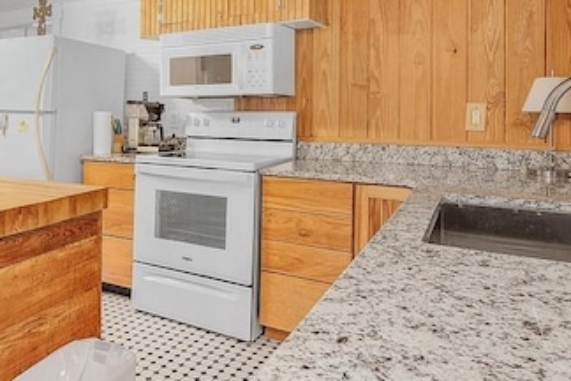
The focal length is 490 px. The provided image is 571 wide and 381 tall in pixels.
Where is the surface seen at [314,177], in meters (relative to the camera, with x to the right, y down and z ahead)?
(0.12, -0.08, 2.58)

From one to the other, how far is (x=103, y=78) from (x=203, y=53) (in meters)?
1.00

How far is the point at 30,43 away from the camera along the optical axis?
2997 mm

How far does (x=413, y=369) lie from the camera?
659 millimetres

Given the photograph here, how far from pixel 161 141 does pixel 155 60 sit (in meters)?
0.83

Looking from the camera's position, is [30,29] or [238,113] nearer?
[238,113]

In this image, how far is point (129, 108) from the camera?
354 centimetres

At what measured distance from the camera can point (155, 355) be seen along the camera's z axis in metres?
2.48

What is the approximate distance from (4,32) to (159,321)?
11.8 ft

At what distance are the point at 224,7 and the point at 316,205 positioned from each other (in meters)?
1.38

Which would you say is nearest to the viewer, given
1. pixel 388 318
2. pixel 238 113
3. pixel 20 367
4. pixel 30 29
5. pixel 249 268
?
pixel 388 318

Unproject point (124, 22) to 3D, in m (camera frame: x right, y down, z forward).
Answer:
(-1.40, -1.46, 3.96)

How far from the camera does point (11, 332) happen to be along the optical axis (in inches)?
54.5

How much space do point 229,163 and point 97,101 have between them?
1.44 meters

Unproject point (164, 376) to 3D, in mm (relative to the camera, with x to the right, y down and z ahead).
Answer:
(-567, 835, 2309)

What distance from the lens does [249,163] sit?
2.67 meters

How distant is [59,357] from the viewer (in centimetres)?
149

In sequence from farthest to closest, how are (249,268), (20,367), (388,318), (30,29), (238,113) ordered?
(30,29) → (238,113) → (249,268) → (20,367) → (388,318)

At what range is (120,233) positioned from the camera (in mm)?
3079

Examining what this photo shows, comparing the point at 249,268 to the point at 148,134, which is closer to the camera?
the point at 249,268

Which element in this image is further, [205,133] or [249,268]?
[205,133]

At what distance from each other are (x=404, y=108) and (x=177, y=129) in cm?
170

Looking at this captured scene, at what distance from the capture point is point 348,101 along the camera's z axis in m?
3.09
